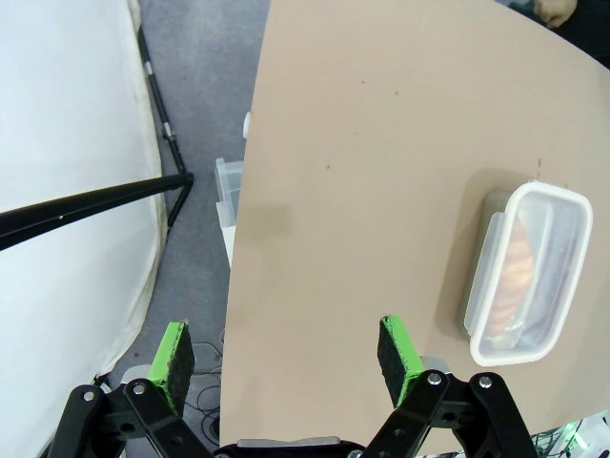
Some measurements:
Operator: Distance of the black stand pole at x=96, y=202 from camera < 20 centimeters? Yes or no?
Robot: no
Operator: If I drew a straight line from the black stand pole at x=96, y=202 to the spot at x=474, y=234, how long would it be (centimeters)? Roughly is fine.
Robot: roughly 53 centimeters
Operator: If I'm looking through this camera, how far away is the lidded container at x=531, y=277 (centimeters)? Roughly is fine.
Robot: About 34 centimeters.
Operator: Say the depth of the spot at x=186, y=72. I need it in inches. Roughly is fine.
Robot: The camera is 42 inches from the spot at x=186, y=72.
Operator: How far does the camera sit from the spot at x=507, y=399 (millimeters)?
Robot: That's 83 millimeters.
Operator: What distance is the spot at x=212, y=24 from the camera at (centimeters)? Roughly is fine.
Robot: That's 104 centimeters.
